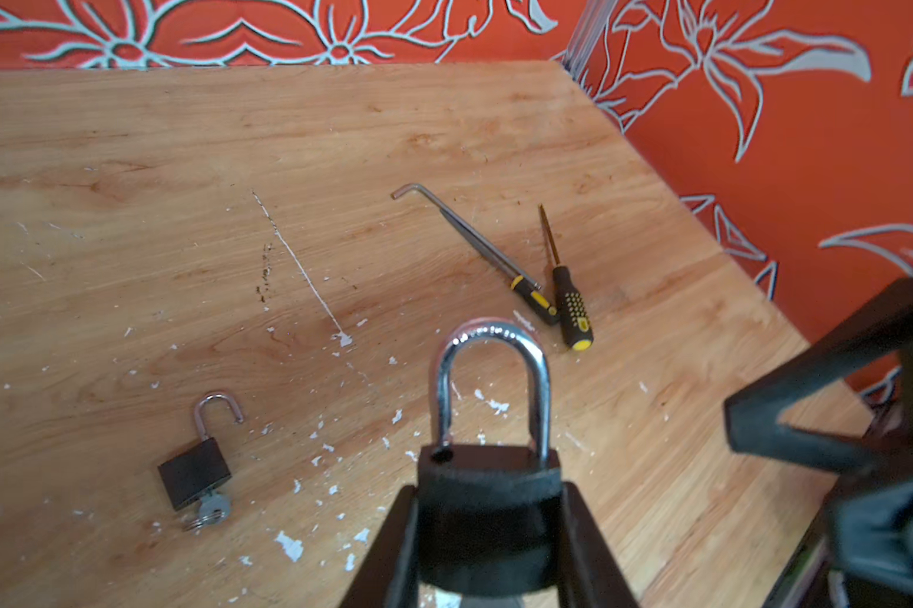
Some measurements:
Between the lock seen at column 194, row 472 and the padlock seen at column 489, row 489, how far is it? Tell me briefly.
The distance is about 10.4 inches.
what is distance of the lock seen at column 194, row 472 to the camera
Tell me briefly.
Close to 10.0 inches.
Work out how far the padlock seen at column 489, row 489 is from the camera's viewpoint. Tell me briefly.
3.3 inches or so.
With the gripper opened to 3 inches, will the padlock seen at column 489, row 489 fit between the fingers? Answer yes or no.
yes
